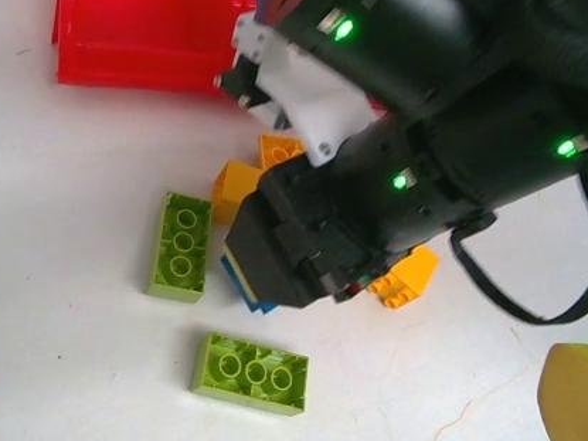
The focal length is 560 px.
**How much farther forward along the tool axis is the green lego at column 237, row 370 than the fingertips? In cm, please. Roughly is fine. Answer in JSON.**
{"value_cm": 16}

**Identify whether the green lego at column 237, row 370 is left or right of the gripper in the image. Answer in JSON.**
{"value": "left"}

